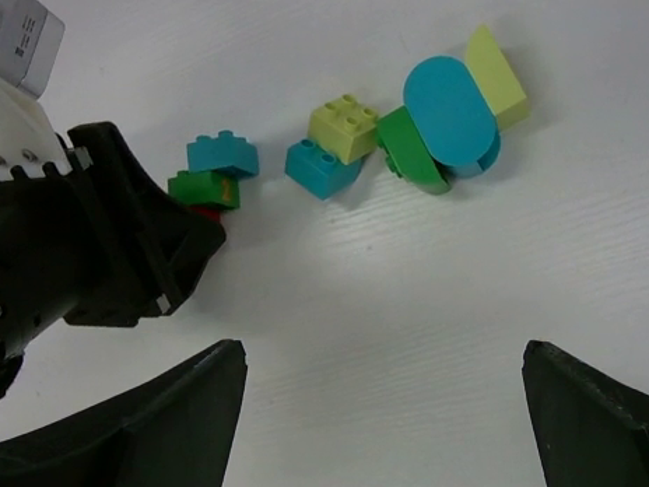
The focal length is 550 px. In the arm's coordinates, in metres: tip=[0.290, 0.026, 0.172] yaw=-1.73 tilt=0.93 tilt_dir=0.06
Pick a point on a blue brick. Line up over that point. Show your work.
Blue brick: pixel (312, 168)
Spot straight below the gripper: (472, 322)
Error right in the image ≈ -0.084 m
Error up in the image ≈ 0.088 m
Image right, in the arm's axes = (cos(yaw), sin(yaw)) = (cos(-1.73), sin(-1.73)) = (-0.159, -0.987)
Image up, in the arm's axes = (-sin(yaw), cos(yaw)) = (0.987, -0.159)
Move = error right × image right + error up × image up = -0.084 × (-0.159, -0.987) + 0.088 × (0.987, -0.159) = (0.100, 0.069) m
New position = tip + move = (0.290, 0.026) + (0.100, 0.069) = (0.390, 0.095) m
Distance to move = √(0.100² + 0.069²) = 0.121 m
Lined up already (within 0.02 m)? 0.121 ≥ 0.02, so no
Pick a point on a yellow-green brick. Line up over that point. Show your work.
Yellow-green brick: pixel (502, 91)
Spot straight below the gripper: (472, 322)
Error right in the image ≈ 0.021 m
Error up in the image ≈ 0.121 m
Image right, in the arm's axes = (cos(yaw), sin(yaw)) = (cos(-1.73), sin(-1.73)) = (-0.159, -0.987)
Image up, in the arm's axes = (-sin(yaw), cos(yaw)) = (0.987, -0.159)
Move = error right × image right + error up × image up = 0.021 × (-0.159, -0.987) + 0.121 × (0.987, -0.159) = (0.116, -0.040) m
New position = tip + move = (0.290, 0.026) + (0.116, -0.040) = (0.406, -0.014) m
Distance to move = √(0.116² + (-0.040)²) = 0.123 m
Lined up already (within 0.02 m)? 0.123 ≥ 0.02, so no
